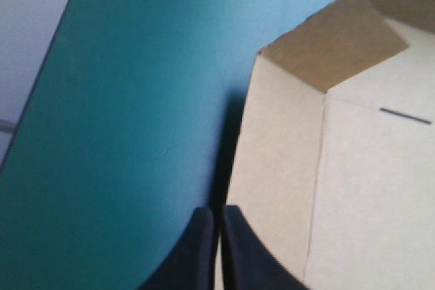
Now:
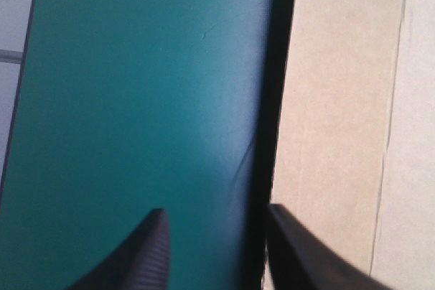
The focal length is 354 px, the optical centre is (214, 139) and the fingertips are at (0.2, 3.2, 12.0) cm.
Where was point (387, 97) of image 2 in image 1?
[307, 215]
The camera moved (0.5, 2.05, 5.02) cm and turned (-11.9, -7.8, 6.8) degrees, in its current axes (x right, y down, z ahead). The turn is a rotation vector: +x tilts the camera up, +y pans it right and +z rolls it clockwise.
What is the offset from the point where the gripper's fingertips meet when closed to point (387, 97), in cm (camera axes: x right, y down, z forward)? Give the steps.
Same point in image 1: (307, 215)
Lens distortion: small
Corrected for the turn = (307, 215) rotated by (11.9, 7.8, -6.8) degrees = (363, 127)
Shift in y = 127 - 97 = 30 px
Pixels from centre = 127 - 139 = -12 px
Depth = (focal length × move down - pixels from centre × move ahead) / shift = (354 × 2.05 - (-12) × 5.02) / 30 = (725.7 - (-60.24)) / 30 = 785.94 / 30 = 26.2 cm
Right of the camera ≈ 12.7 cm
Down from the camera ≈ -3.0 cm
Offset = (right, down, depth) - fingertips = (12.7, -3.0, 26.2) - (0.2, 3.2, 12.0) = (12.5, -6.2, 14.2) cm
Would closing now pinch that exact spot? no
